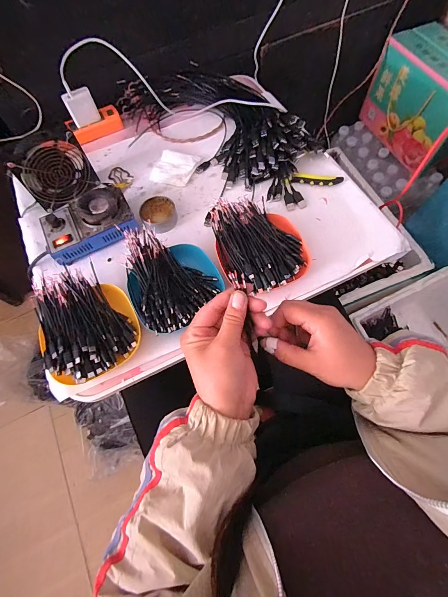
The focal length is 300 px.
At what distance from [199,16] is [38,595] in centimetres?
157.1

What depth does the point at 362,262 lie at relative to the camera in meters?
0.482

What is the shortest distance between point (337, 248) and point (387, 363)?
261 millimetres

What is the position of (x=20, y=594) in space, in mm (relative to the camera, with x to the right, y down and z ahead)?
(-598, 870, 868)

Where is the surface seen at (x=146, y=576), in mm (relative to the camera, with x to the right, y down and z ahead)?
(-69, 247, 263)

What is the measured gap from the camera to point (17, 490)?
1.001m

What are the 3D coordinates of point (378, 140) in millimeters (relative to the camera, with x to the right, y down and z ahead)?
(514, -527, 984)

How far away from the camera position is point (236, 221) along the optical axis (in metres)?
0.481

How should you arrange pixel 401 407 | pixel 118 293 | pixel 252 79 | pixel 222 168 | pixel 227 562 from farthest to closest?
pixel 252 79, pixel 222 168, pixel 118 293, pixel 401 407, pixel 227 562

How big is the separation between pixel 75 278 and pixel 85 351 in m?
0.125

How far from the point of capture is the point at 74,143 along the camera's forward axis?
51.2 centimetres

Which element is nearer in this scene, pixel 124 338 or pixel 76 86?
pixel 124 338

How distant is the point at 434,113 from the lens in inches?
30.28

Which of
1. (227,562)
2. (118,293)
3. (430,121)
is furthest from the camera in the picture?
(430,121)

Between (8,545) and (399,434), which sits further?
(8,545)

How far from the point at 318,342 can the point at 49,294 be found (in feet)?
1.283

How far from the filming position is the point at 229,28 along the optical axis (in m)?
0.629

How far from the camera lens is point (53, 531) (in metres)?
0.953

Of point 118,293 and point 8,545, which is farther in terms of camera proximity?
point 8,545

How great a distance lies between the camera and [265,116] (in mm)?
595

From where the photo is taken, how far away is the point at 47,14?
1.686 ft

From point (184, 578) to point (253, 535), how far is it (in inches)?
2.91

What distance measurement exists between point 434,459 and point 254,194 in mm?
460
